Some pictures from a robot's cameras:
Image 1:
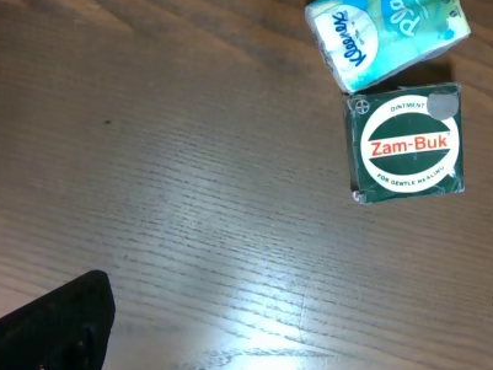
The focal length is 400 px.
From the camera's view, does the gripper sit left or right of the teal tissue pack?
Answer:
left
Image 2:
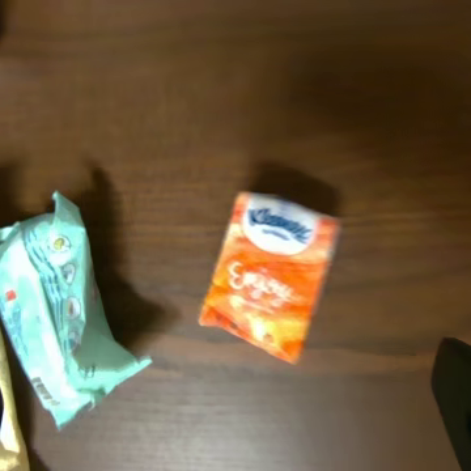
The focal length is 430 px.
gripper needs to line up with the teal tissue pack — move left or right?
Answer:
left
